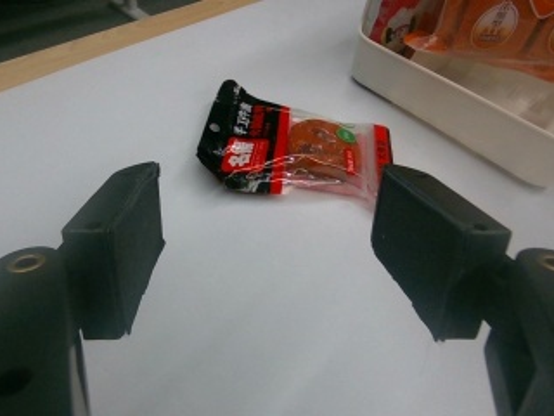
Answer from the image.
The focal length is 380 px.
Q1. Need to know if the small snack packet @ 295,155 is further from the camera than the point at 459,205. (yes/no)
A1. Yes

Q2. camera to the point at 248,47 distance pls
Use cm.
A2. 41.4 cm

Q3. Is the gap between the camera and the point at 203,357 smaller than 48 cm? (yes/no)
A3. Yes

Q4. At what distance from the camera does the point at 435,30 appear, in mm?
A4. 339 mm

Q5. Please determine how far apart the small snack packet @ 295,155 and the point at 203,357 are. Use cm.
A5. 15.5 cm

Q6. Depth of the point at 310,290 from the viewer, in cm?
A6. 23.7 cm

